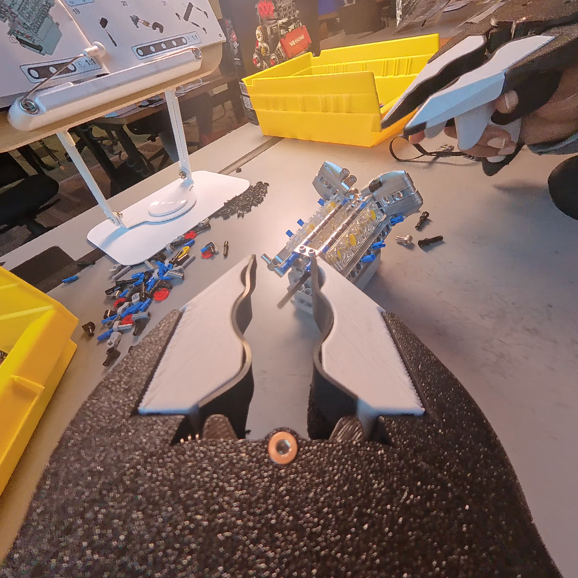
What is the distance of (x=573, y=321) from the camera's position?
0.179m

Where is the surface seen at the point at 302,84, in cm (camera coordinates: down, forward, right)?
(-33.1, 40.9, 2.3)

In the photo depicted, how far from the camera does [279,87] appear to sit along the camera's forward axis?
1.440 ft

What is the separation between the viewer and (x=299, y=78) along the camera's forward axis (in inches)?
15.90

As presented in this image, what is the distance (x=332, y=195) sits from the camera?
23.0 cm

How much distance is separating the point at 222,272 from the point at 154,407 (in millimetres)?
225

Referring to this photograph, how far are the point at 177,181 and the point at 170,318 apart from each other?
0.455 meters

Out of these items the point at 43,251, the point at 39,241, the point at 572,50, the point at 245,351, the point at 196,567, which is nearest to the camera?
the point at 196,567

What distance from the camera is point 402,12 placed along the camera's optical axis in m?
0.572

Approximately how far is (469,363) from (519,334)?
45 millimetres

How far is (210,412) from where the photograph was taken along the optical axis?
6.4cm

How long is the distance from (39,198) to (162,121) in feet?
2.847

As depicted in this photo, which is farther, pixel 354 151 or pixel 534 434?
pixel 354 151

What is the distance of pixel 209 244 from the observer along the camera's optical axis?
301 millimetres

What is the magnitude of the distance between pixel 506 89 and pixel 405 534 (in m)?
0.266

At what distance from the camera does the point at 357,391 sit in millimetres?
68

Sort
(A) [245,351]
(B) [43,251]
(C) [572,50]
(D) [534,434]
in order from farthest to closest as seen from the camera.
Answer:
1. (B) [43,251]
2. (C) [572,50]
3. (D) [534,434]
4. (A) [245,351]

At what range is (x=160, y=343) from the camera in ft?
0.266

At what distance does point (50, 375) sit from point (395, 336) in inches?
10.33

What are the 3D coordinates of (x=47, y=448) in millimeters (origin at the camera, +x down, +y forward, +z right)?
(114, 182, -173)

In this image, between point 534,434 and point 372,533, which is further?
point 534,434

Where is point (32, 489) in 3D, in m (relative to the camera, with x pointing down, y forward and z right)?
(0.131, 0.166, -0.167)

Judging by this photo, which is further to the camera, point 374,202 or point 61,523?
point 374,202
